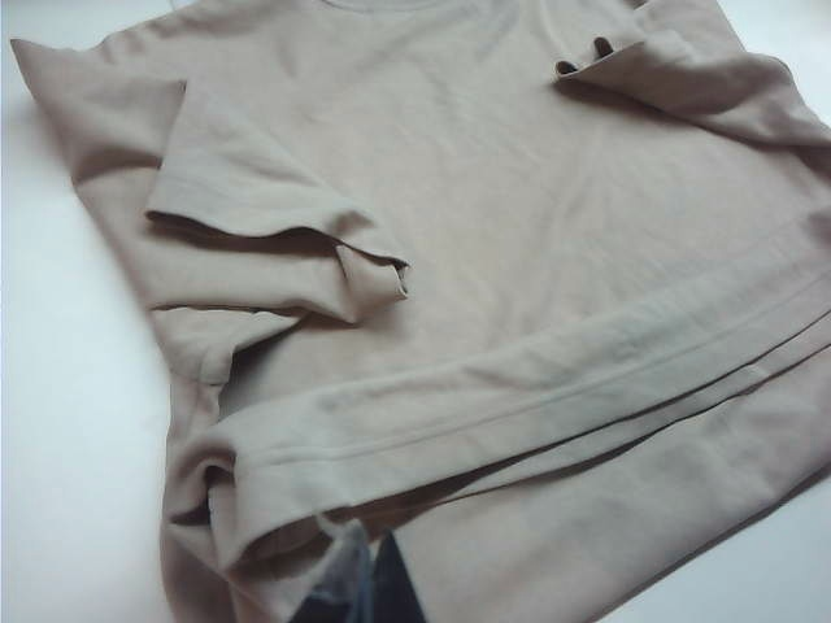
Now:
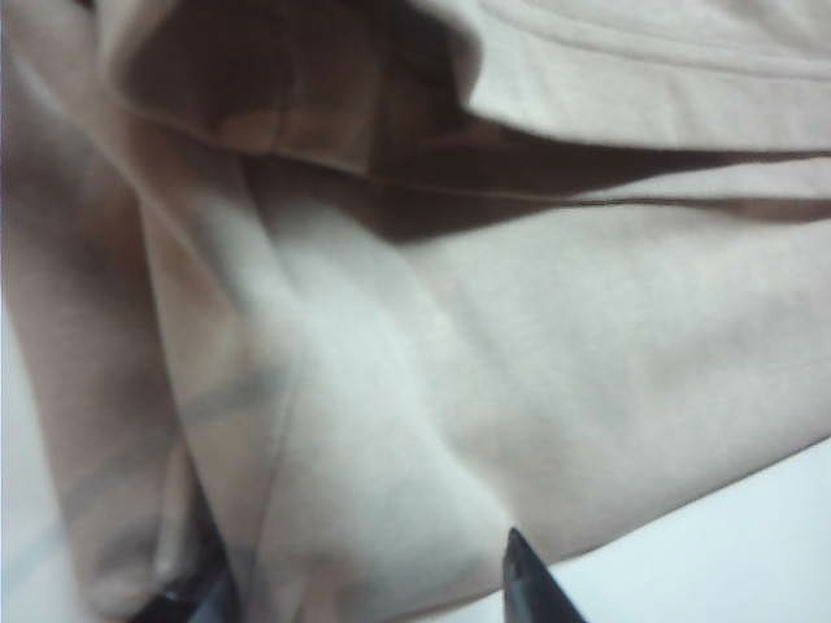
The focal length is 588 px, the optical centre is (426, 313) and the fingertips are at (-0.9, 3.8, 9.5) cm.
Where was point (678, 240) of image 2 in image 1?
[498, 508]
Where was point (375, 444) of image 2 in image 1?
out of view
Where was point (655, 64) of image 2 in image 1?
[453, 433]
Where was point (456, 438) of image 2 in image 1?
out of view
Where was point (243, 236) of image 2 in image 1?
[270, 591]
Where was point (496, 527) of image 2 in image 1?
out of view
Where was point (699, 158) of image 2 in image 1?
[497, 464]
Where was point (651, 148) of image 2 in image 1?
[462, 472]
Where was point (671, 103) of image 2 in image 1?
[470, 445]
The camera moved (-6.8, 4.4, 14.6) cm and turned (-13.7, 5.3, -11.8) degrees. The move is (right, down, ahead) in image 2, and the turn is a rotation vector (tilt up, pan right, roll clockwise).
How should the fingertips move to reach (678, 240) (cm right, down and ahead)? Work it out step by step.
In image 1: (498, 508)
Lens distortion: small
Without the rotation = (498, 508) rotated by (13.7, -5.3, 11.8) degrees = (416, 366)
Shift in x = 416 - 678 = -262 px
Pixels from centre = 416 - 426 = -10 px
Depth = (focal length × move right - pixels from centre × move ahead) / shift = (588 × (-6.8) - (-10) × 14.6) / (-262) = (-3998.4 - (-146)) / (-262) = -3852.4 / (-262) = 14.7 cm
Right of the camera = (x - centre x) × depth / focal length = (678 - 426) × 14.7 / 588 = 6.3 cm
Down from the camera = (y - centre y) × depth / focal length = (240 - 313) × 14.7 / 588 = -1.8 cm
Offset = (right, down, depth) - fingertips = (6.3, -1.8, 14.7) - (-0.9, 3.8, 9.5) = (7.2, -5.6, 5.2) cm
Would closing now pinch that exact spot? no
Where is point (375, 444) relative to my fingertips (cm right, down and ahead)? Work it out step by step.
In image 1: out of view, so can't triangulate
Estimated depth ≈ 10.4 cm
Right of the camera = (x - centre x) × depth / focal length = (375 - 426) × 10.4 / 588 = -0.9 cm
Down from the camera = (y - centre y) × depth / focal length = (444 - 313) × 10.4 / 588 = 2.3 cm
Offset = (right, down, depth) - fingertips = (-0.9, 2.3, 10.4) - (-0.9, 3.8, 9.5) = (0.0, -1.5, 0.9) cm
Would closing now pinch that exact spot? no
